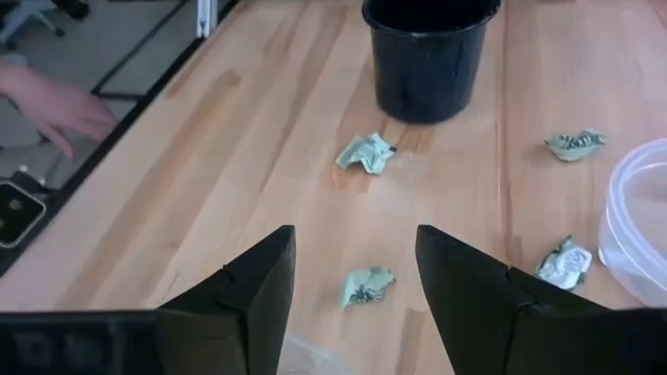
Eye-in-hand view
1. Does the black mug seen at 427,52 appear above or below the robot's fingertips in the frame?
above
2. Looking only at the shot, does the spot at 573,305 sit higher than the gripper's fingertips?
no
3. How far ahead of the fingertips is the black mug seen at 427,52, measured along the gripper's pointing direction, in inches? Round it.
7 in
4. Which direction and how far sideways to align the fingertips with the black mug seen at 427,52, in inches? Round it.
2 in to the right
